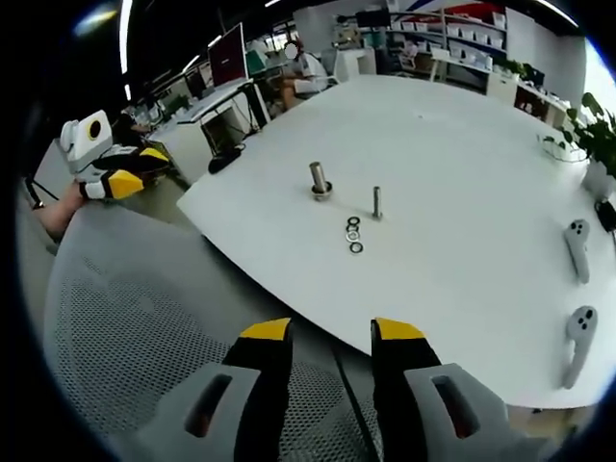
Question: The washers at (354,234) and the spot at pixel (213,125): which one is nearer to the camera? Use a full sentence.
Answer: Looking at the washers at (354,234) and the spot at pixel (213,125), the camera sits closer to the washers at (354,234).

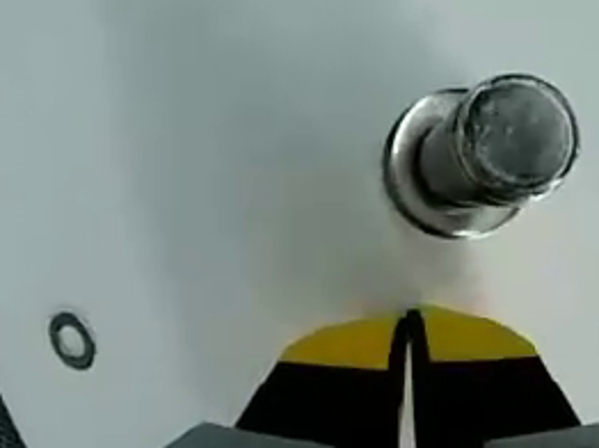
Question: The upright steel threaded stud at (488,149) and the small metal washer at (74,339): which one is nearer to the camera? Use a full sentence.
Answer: Looking at the upright steel threaded stud at (488,149) and the small metal washer at (74,339), the camera sits closer to the upright steel threaded stud.

